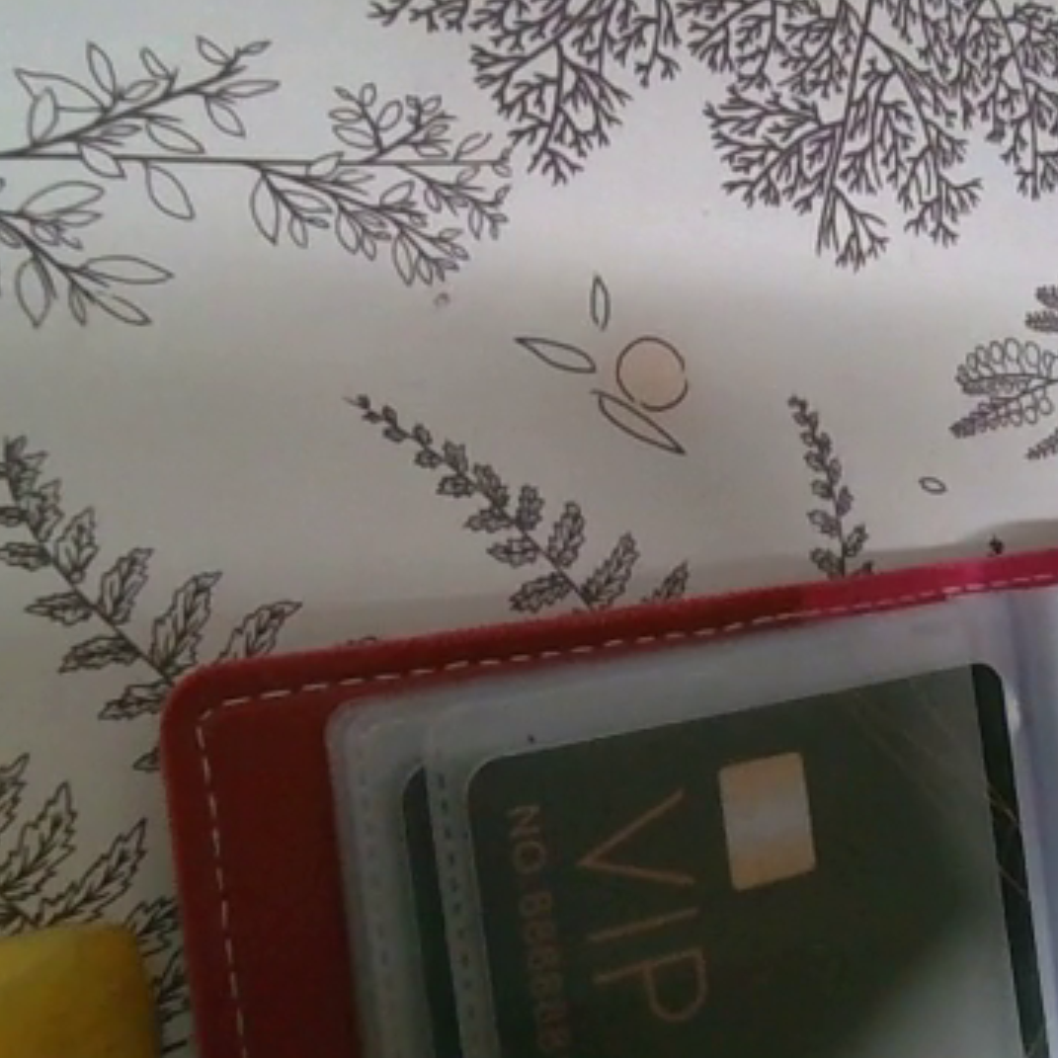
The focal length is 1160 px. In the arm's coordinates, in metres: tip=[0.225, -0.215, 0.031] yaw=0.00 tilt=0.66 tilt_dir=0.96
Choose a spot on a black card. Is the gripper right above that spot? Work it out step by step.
Black card: at (745, 964)
Where the gripper would land: (685, 939)
Gap right in the picture ≈ 0.006 m
Gap up in the picture ≈ -0.003 m
Picture right, in the arm's axes = (cos(yaw), sin(yaw)) = (cos(0.00), sin(0.00)) = (1.000, 0.000)
Picture up, in the arm's axes = (-sin(yaw), cos(yaw)) = (0.000, 1.000)
Move = gap right × picture right + gap up × picture up = 0.006 × (1.000, 0.000) + (-0.003) × (0.000, 1.000) = (0.006, -0.003) m
New position = tip + move = (0.225, -0.215) + (0.006, -0.003) = (0.231, -0.218) m
Distance to move = √(0.006² + (-0.003)²) = 0.007 m
Lined up (within 0.02 m)? 0.007 < 0.02, so yes
